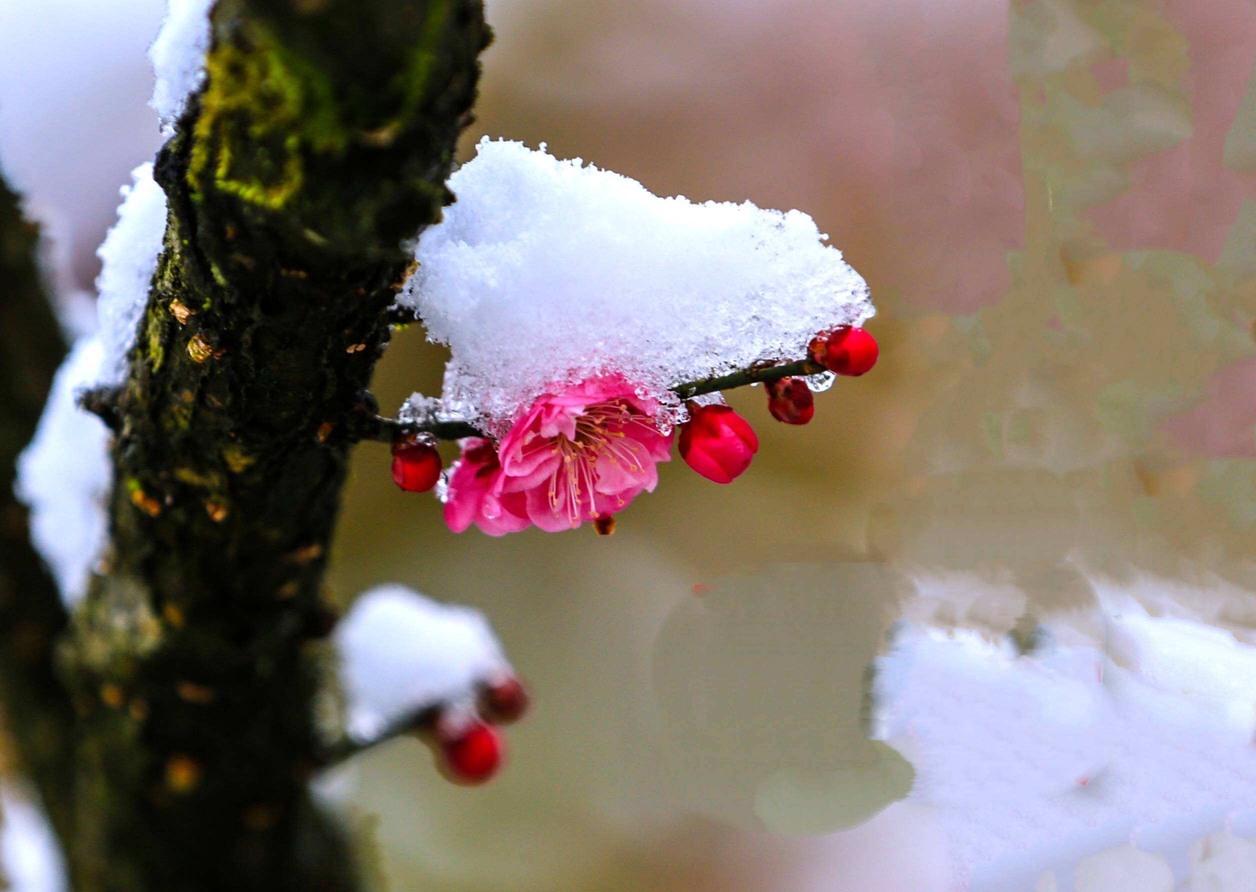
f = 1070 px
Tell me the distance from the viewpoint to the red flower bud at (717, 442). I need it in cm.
12.3 cm

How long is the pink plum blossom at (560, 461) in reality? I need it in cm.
2.7 cm

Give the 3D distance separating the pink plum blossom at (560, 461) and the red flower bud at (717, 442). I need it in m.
0.018 m

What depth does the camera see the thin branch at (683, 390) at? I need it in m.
0.119 m

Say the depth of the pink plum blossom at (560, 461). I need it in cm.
12.5 cm

